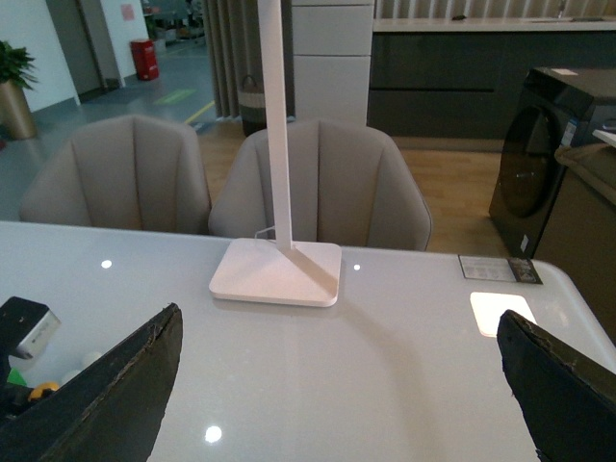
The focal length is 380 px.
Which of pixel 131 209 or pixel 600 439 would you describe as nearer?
pixel 600 439

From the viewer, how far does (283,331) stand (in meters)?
0.604

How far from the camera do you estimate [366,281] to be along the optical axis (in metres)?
0.703

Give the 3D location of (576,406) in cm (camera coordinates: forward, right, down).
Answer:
(7.4, 5.2, 3.4)

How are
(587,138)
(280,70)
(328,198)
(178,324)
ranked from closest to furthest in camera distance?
1. (178,324)
2. (280,70)
3. (328,198)
4. (587,138)

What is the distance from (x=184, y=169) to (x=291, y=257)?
410mm

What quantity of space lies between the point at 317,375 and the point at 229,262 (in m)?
0.291

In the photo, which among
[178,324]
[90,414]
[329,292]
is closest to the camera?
[90,414]

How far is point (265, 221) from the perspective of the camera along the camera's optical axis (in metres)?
0.957

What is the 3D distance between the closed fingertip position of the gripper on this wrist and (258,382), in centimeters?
47.1

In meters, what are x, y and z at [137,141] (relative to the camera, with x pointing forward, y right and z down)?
(0.983, -0.441, -0.244)

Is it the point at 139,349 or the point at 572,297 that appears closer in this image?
the point at 139,349

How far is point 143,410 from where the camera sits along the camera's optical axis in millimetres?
81

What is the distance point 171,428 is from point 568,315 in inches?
24.81

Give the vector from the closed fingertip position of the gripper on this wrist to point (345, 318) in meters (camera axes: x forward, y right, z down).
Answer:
(0.526, 0.052, 0.112)

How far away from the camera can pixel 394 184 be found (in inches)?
35.38

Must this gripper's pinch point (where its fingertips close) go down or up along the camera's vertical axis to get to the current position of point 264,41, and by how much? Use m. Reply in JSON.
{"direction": "up", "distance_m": 0.299}

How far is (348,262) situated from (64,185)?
29.43 inches

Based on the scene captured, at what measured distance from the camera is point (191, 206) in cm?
97.3

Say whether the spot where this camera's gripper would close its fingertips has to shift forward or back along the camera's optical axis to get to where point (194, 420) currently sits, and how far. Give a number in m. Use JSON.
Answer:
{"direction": "forward", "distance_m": 0.382}

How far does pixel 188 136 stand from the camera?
3.171 feet

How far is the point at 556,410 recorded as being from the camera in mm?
79

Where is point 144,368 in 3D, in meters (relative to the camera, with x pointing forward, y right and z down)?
(0.079, -0.034, 0.028)

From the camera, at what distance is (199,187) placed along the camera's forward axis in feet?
3.173

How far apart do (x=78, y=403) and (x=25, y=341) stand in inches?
13.99

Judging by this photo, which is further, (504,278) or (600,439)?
(504,278)

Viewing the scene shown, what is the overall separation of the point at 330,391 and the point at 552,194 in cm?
160.7
